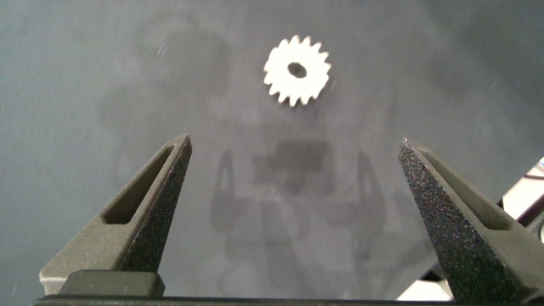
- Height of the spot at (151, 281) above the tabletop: 15 cm
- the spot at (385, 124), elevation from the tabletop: 0 cm
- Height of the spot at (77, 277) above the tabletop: 15 cm
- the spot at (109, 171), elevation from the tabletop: 0 cm
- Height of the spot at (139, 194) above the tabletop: 12 cm
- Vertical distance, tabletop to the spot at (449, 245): 12 cm
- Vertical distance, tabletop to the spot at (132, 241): 14 cm
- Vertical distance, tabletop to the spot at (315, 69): 2 cm
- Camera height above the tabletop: 21 cm
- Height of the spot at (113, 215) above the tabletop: 13 cm
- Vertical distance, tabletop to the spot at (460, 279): 13 cm
